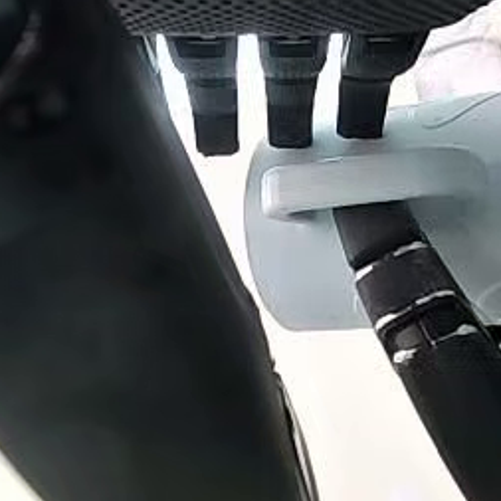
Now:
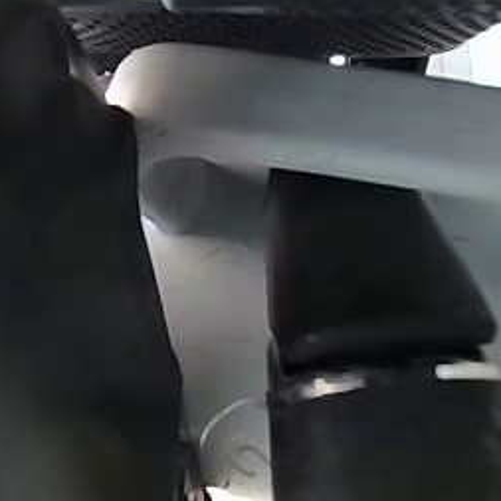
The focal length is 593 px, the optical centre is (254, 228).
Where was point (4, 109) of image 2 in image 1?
moved
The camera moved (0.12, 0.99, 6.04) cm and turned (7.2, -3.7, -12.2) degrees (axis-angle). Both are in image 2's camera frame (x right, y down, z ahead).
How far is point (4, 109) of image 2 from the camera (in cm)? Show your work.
Match in image 1: it moved, so can't triangulate
Depth ≈ 5.0 cm
